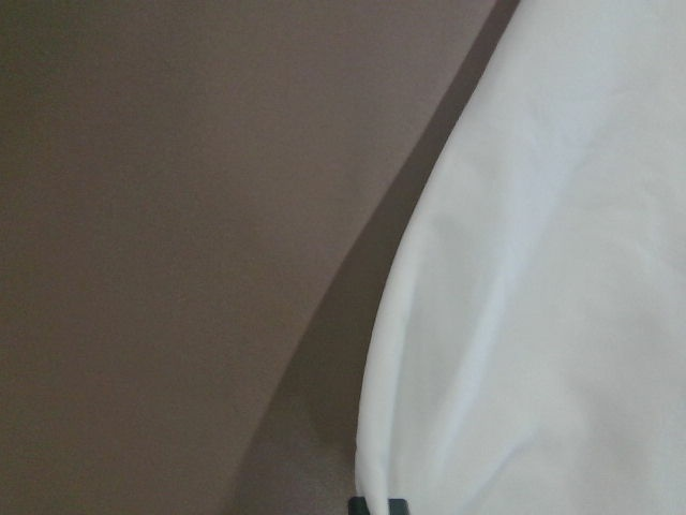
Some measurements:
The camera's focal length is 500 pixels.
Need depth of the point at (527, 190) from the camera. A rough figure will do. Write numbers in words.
nineteen centimetres
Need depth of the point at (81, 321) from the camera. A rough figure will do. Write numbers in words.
seventeen centimetres
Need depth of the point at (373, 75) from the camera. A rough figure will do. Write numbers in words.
nineteen centimetres
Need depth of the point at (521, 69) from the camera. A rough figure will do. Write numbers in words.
twenty centimetres
